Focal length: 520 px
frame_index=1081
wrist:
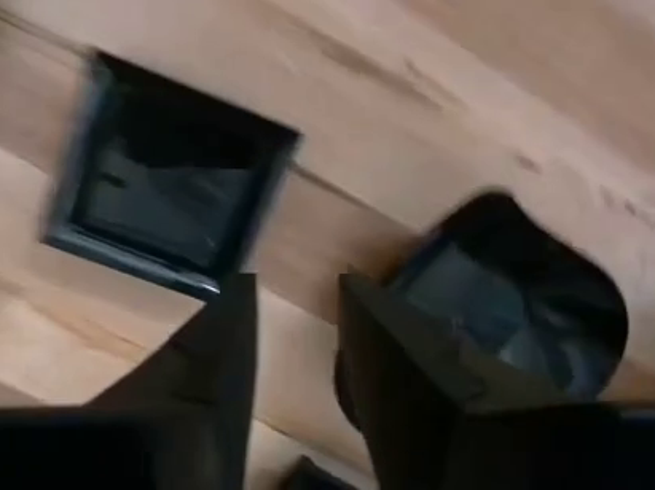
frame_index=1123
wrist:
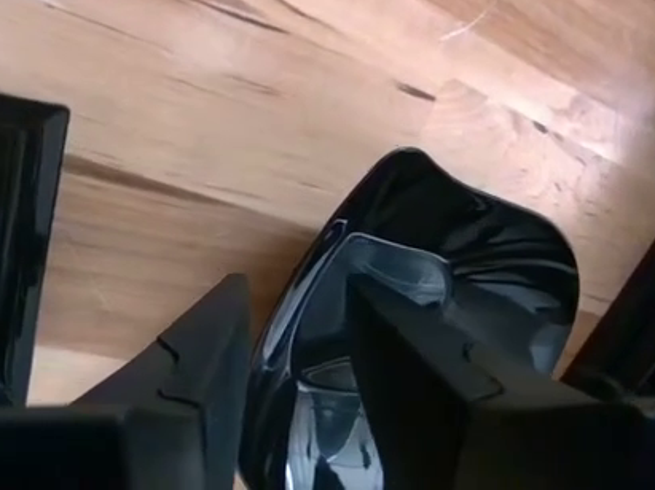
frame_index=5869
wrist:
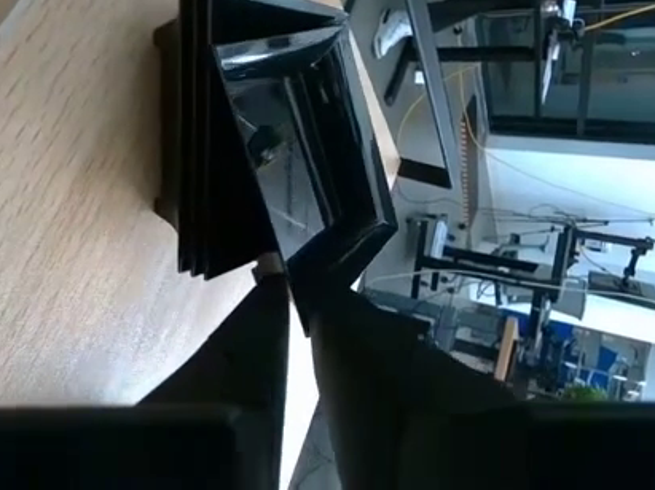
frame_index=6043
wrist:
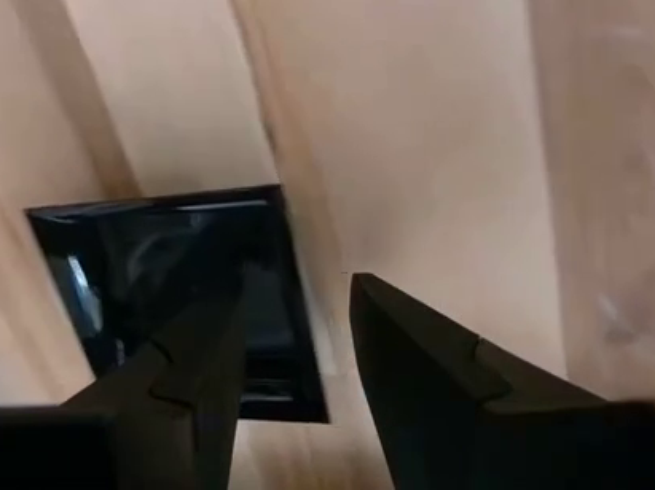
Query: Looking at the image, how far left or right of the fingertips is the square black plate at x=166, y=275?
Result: Around 0.032m left.
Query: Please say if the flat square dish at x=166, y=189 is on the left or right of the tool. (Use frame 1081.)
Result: Left, as far as I can tell.
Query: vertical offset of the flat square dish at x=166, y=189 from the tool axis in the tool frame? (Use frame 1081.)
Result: Moving 0.003m up aligns it.
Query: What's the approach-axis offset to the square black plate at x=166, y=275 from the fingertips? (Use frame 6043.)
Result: 0.013m forward.
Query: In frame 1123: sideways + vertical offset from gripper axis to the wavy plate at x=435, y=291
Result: Slide 0.033m right and 0.009m down.
